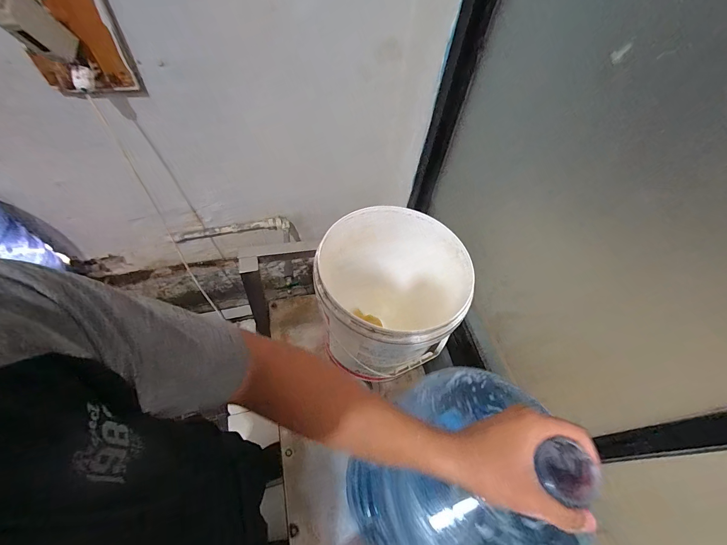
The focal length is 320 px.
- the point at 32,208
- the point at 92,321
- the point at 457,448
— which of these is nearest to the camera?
the point at 92,321

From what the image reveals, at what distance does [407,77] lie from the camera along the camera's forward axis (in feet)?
2.967

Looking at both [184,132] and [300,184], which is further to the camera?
[300,184]

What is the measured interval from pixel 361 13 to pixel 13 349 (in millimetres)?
833

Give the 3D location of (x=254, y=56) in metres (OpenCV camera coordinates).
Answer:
(-0.256, -0.507, 0.759)

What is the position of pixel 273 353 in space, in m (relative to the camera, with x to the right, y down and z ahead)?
(-0.099, 0.088, 0.355)

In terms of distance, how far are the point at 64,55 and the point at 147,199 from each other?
1.343ft

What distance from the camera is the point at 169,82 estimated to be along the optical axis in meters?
0.745

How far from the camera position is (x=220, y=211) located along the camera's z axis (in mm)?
1058

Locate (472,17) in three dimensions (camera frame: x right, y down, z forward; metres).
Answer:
(0.198, -0.464, 0.587)

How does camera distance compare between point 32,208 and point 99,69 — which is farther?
point 32,208

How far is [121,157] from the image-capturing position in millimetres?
835

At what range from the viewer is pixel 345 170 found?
107.9 centimetres

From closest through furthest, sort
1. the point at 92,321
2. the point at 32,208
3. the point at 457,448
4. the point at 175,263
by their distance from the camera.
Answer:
the point at 92,321 → the point at 457,448 → the point at 32,208 → the point at 175,263

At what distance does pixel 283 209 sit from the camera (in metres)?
1.124

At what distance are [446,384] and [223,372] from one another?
0.891ft

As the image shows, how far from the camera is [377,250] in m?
0.768

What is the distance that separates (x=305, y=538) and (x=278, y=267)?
92.3 cm

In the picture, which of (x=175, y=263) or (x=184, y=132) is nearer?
(x=184, y=132)

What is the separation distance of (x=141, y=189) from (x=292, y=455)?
2.697 feet

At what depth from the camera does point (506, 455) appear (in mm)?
290

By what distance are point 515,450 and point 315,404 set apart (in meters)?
0.199

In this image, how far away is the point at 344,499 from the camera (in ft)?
2.145
